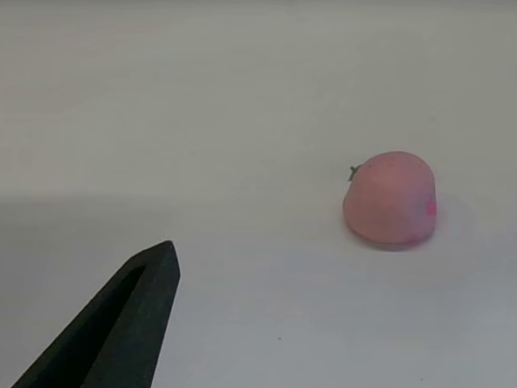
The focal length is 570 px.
Ignore everything else; how wide is the peach?

5.8 centimeters

